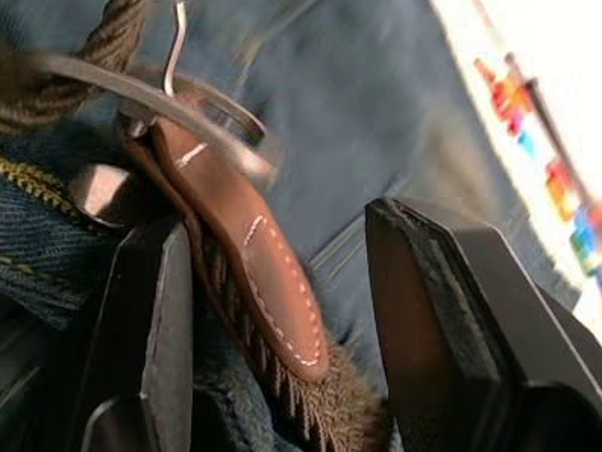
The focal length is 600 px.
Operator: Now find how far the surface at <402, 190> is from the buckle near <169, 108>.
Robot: 21.8 cm
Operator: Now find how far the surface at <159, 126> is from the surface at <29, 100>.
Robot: 2.0 cm
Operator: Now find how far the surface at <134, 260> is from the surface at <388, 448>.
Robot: 5.9 cm
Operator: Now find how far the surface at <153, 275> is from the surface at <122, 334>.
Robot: 1.0 cm
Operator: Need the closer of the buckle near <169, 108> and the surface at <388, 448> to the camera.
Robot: the buckle near <169, 108>
